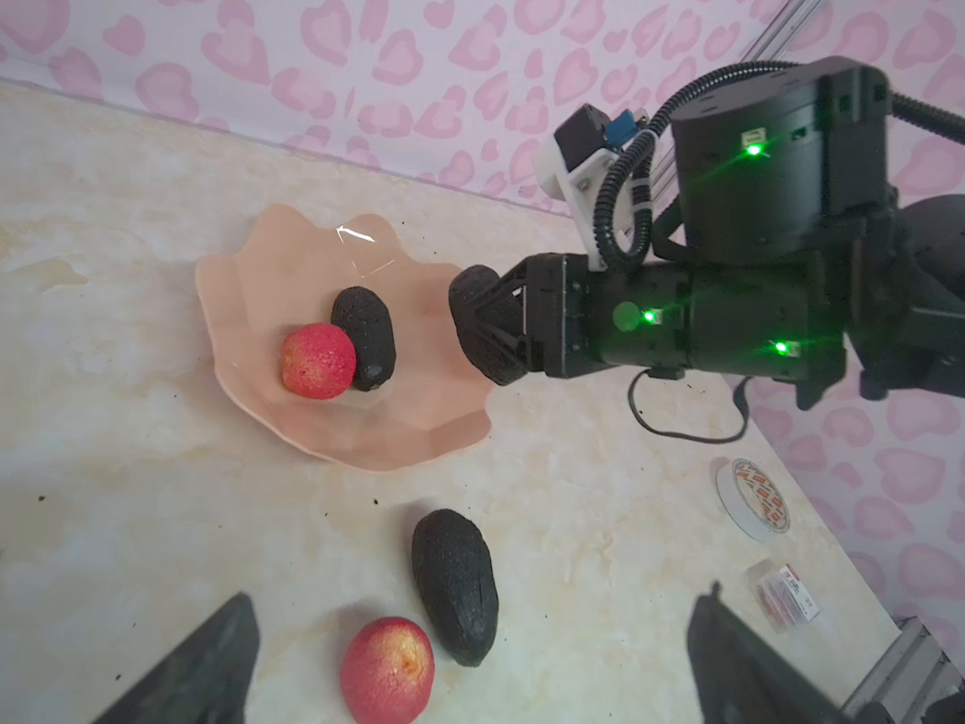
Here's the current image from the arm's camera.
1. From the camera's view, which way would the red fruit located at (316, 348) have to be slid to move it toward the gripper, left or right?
right
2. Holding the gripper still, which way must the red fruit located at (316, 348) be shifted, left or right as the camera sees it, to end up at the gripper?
right
